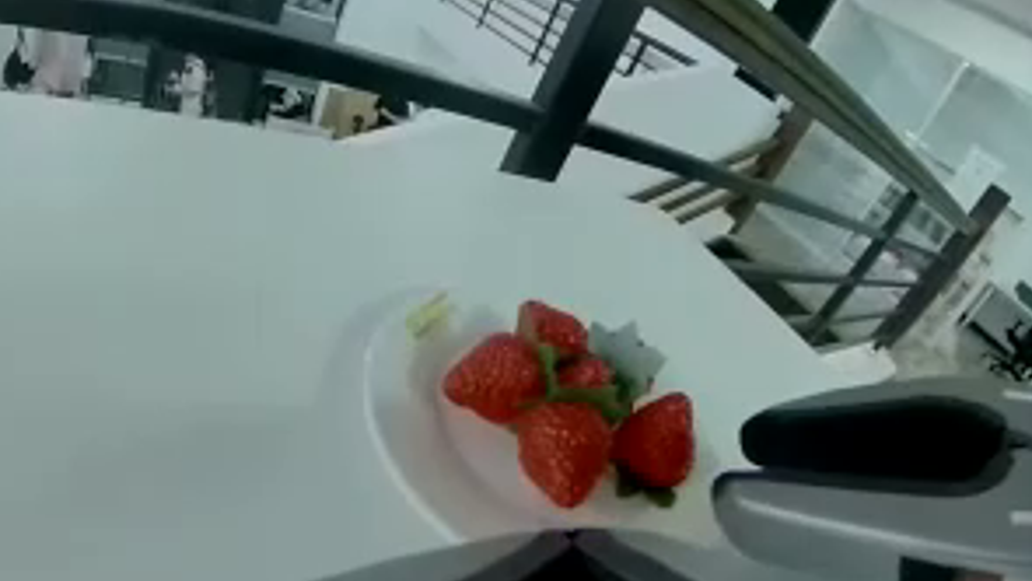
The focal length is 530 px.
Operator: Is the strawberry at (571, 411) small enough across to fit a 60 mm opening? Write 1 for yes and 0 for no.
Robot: 1
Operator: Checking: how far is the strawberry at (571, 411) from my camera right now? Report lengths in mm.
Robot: 180 mm
